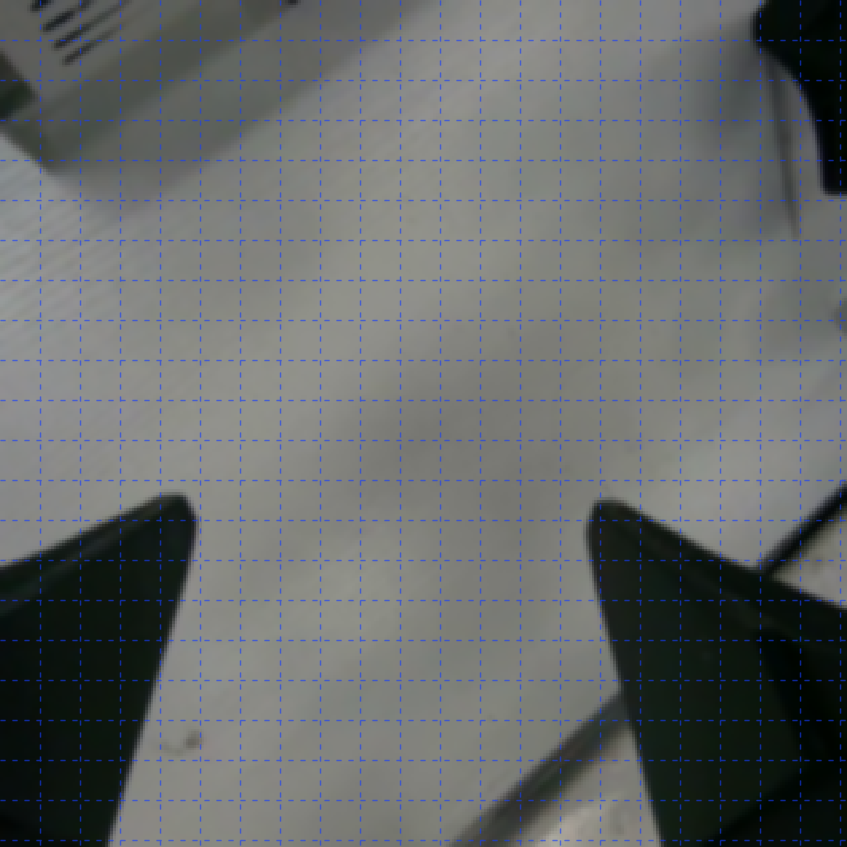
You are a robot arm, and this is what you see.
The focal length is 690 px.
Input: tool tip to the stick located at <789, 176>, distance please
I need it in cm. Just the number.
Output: 31.7
